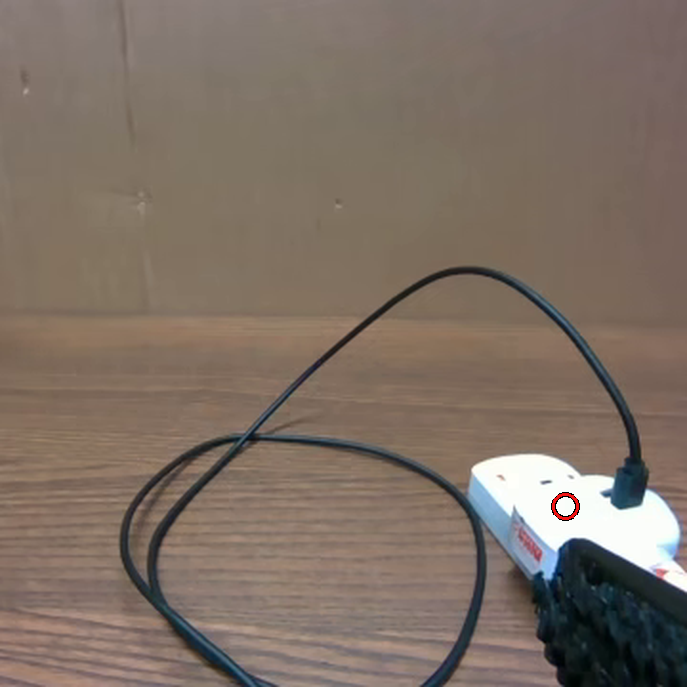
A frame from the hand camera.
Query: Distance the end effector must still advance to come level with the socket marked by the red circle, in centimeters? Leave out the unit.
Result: 16.3
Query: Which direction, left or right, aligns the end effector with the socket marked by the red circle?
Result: right
